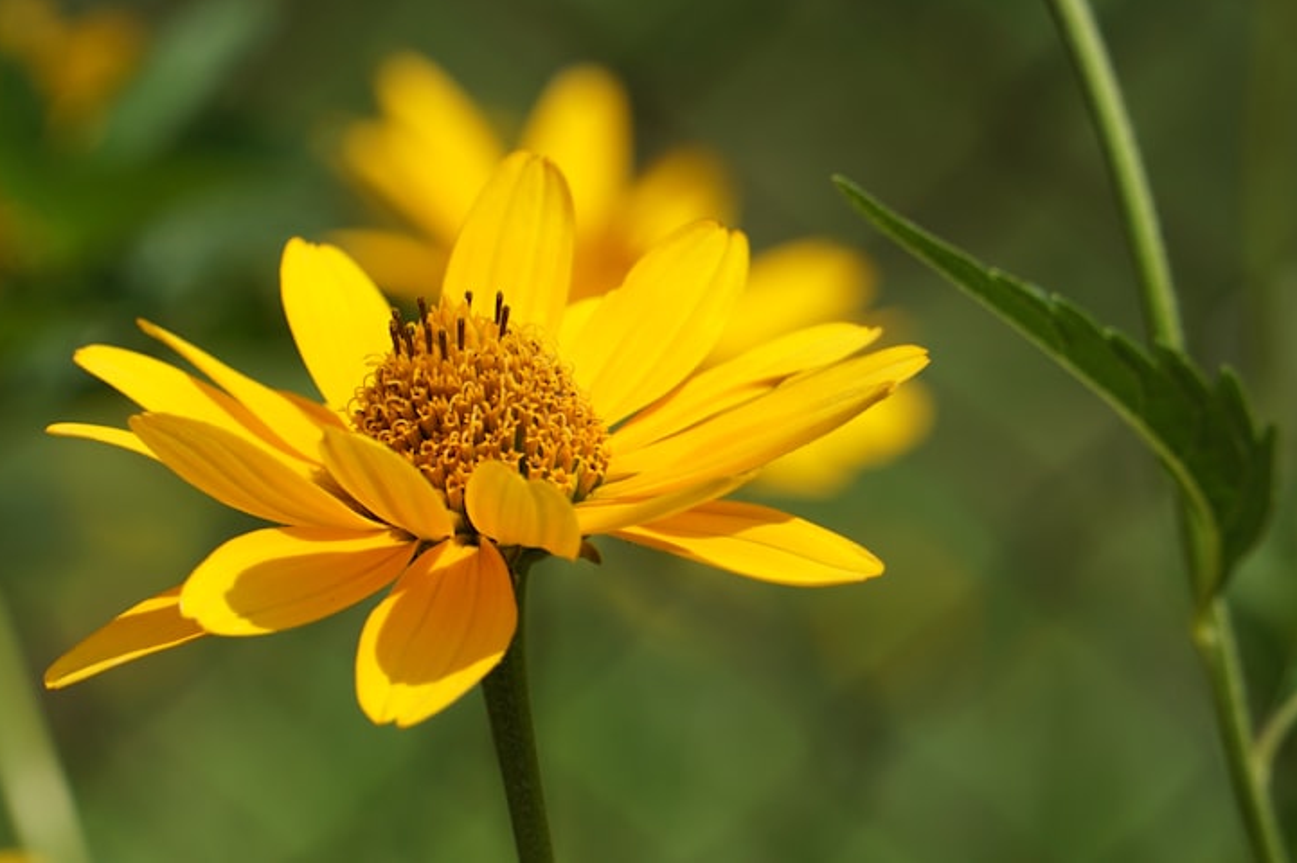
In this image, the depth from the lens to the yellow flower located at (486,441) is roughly twenty-six centimetres.
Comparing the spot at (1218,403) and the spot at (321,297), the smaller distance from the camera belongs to the spot at (1218,403).
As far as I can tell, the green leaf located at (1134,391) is twenty-three centimetres from the camera.
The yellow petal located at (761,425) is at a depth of twenty-three centimetres.
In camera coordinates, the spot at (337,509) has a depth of twenty-four centimetres.
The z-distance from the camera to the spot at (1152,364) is twenty-three centimetres.
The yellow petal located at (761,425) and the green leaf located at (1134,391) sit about three centimetres from each other.
